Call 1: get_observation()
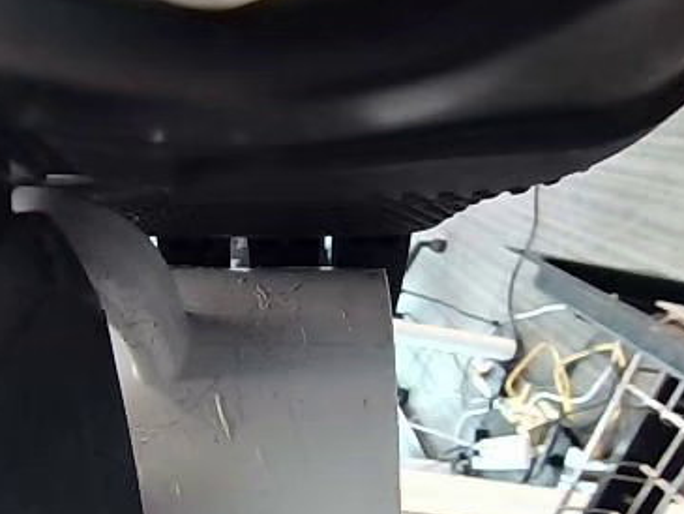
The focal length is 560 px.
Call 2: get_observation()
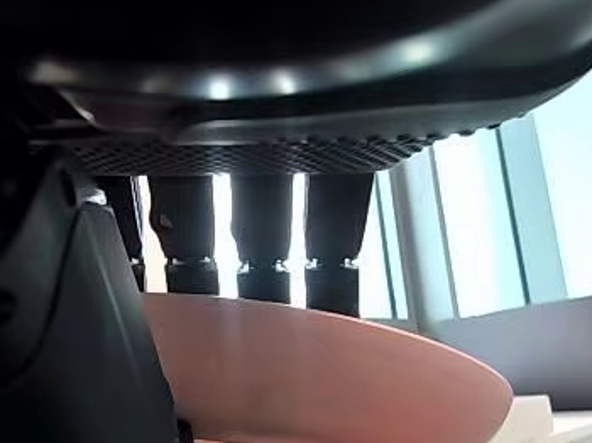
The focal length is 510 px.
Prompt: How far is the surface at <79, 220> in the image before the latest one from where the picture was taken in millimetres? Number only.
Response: 69

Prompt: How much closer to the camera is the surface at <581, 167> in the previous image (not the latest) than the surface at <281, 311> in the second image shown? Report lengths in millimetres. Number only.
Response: 27

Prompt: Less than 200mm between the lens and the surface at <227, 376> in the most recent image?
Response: yes

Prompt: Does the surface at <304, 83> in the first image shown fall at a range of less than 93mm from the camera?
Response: yes

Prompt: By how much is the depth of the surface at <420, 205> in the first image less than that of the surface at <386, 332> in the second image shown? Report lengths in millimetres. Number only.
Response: 23

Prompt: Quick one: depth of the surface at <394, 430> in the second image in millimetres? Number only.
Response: 107

